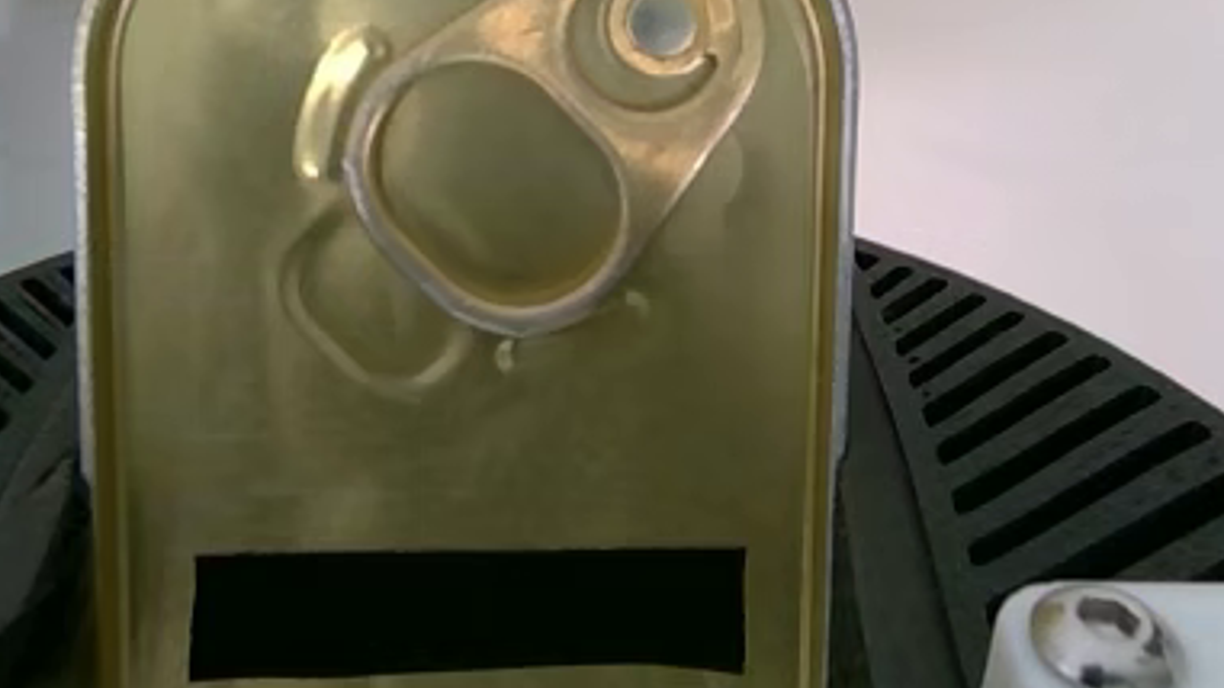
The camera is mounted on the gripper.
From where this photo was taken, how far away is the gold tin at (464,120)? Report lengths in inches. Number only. 3.6
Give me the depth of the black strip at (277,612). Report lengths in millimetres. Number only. 92
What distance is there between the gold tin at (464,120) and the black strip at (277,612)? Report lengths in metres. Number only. 0.039
